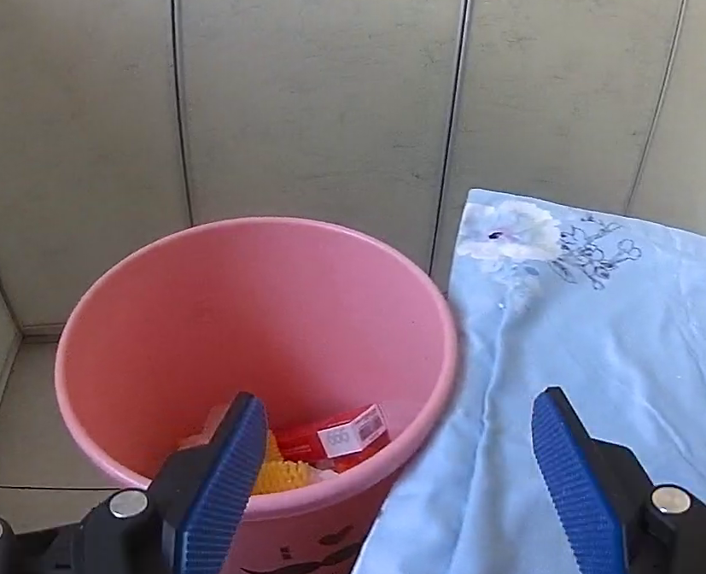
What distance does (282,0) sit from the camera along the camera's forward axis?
1.968 ft

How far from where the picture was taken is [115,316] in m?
0.31

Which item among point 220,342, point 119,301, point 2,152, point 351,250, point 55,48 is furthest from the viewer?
point 2,152

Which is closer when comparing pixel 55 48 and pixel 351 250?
pixel 351 250

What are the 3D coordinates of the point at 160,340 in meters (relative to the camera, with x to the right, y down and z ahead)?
(-0.135, 0.038, 0.351)

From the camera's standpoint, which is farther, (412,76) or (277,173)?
(277,173)

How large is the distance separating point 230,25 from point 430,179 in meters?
0.39

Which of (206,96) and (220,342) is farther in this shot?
(206,96)

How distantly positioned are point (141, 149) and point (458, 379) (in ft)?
2.00

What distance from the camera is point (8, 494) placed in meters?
0.64

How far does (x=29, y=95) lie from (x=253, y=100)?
0.33 m

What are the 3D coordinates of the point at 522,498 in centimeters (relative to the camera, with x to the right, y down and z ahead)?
(7.5, 9.6, 21.5)

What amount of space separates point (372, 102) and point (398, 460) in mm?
597

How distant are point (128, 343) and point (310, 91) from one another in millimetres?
484

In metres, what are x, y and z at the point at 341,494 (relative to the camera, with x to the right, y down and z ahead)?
(-0.006, 0.086, 0.206)

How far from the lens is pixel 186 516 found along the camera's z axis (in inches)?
3.00

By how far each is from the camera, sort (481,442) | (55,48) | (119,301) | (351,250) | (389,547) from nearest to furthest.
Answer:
(389,547) → (481,442) → (119,301) → (351,250) → (55,48)

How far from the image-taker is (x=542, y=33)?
0.68 m

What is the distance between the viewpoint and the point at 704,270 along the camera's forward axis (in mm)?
344

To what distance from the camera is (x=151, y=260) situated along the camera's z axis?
1.101 ft

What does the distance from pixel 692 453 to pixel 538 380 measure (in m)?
0.10

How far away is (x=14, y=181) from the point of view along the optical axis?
0.67 meters

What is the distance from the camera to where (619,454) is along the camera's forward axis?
0.09m
